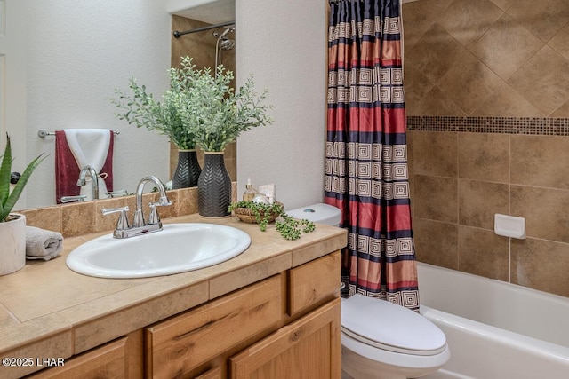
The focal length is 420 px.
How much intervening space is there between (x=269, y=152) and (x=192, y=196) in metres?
0.49

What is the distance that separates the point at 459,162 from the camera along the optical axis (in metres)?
2.84

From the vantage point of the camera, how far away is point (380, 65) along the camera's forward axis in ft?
6.88

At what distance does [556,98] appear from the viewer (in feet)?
7.94

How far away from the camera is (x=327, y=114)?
234 centimetres

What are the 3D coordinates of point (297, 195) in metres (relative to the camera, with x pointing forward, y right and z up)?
(2.20, 0.07, -0.03)

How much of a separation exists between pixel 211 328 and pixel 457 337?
1.45m

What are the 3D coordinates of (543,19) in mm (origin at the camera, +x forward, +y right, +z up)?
(2428, 1513, 991)

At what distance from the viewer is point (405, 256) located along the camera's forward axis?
209 centimetres

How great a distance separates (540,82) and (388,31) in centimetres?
109

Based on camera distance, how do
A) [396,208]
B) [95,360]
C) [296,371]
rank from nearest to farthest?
[95,360] < [296,371] < [396,208]

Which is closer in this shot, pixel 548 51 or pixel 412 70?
pixel 548 51

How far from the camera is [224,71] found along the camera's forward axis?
1.76 metres

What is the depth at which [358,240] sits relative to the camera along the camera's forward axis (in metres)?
2.18

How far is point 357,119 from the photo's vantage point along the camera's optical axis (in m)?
2.16

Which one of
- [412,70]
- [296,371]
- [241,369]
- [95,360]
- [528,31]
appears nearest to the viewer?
[95,360]

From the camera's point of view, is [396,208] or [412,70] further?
[412,70]

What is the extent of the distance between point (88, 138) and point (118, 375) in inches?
33.0

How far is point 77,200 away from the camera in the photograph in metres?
1.36

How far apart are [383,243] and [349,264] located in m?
0.23

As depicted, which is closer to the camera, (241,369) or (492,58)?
(241,369)

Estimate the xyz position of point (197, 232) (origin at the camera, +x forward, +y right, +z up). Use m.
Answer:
(1.43, -0.30, -0.15)

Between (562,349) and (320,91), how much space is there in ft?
5.41
